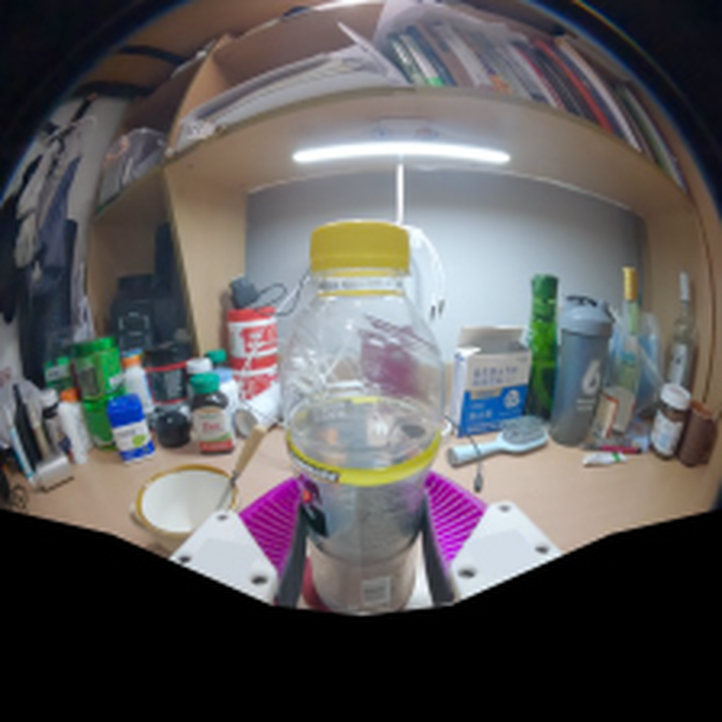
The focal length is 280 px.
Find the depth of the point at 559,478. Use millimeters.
Depth: 271 millimeters.

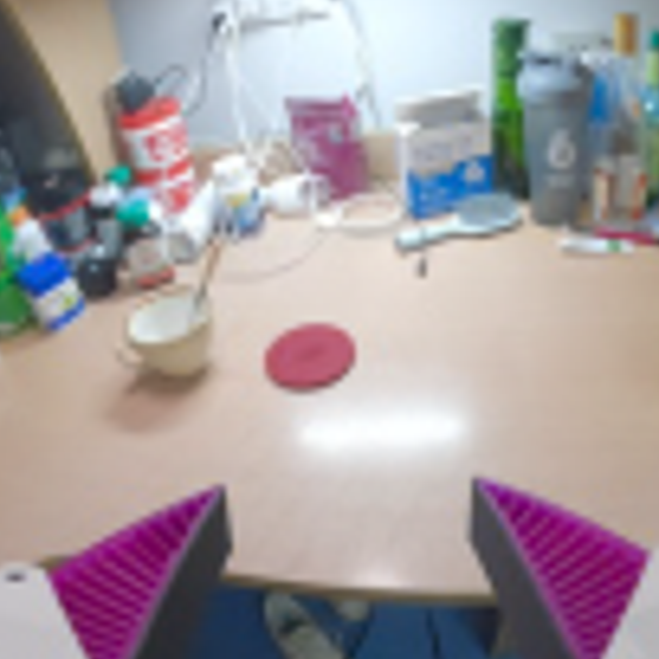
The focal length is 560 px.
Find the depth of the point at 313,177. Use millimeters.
Depth: 819 millimeters.

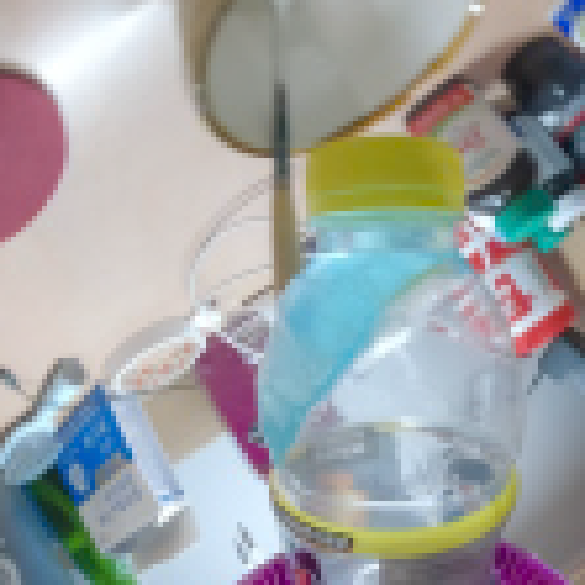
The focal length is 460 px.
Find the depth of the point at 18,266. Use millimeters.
Depth: 218 millimeters.

